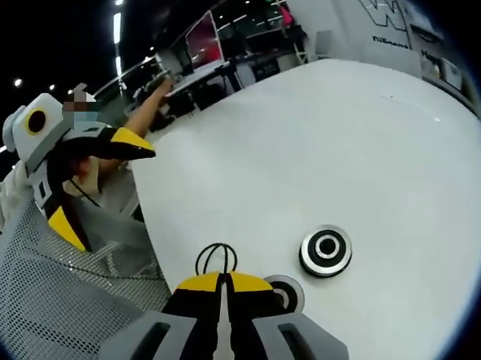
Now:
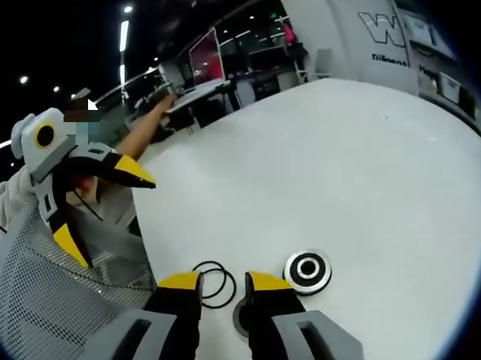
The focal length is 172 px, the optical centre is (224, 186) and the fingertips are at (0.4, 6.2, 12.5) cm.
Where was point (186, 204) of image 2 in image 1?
[190, 185]
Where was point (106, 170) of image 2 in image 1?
[102, 146]
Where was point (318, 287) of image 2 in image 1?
[338, 269]
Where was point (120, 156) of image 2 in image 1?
[116, 129]
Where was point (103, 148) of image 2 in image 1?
[98, 125]
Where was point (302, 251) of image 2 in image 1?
[320, 228]
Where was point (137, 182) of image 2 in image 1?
[136, 152]
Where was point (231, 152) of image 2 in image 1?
[235, 131]
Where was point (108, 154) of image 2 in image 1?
[103, 129]
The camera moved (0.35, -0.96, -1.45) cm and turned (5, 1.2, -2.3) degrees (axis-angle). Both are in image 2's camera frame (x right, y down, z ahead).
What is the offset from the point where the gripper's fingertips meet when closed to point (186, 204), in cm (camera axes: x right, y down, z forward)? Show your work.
Same point in image 1: (190, 185)
Lens distortion: small
Without the rotation = (190, 185) rotated by (-5, -1.2, 2.3) degrees = (186, 199)
Parallax in y = 199 - 204 = -5 px, too small to triangulate
Estimated depth: about 27.1 cm
Right of the camera: about -6.2 cm
Down from the camera: about 2.8 cm
Offset = (right, down, depth) - fingertips = (-6.2, 2.8, 27.1) - (0.4, 6.2, 12.5) = (-6.6, -3.4, 14.6) cm
If I closed now, would that point be between the fingertips? no
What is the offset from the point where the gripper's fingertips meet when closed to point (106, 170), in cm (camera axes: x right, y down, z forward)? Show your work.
Same point in image 1: (102, 146)
Lens distortion: large, but it has little effect on this depth
Without the rotation = (102, 146) rotated by (-5, -1.2, 2.3) degrees = (100, 156)
Parallax in y = 156 - 170 = -14 px
Pixels from centre = 156 - 186 = -30 px
Depth = (focal length * move down - pixels from centre * move ahead) / parallax = (172 * (-0.96) - (-30) * (-1.45)) / (-14) = (-165.12 - 43.5) / (-14) = -208.62 / (-14) = 14.9 cm
Right of the camera: about -12.4 cm
Down from the camera: about -1.7 cm
Offset = (right, down, depth) - fingertips = (-12.4, -1.7, 14.9) - (0.4, 6.2, 12.5) = (-12.8, -7.9, 2.4) cm
If I closed now, would that point be between the fingertips? no
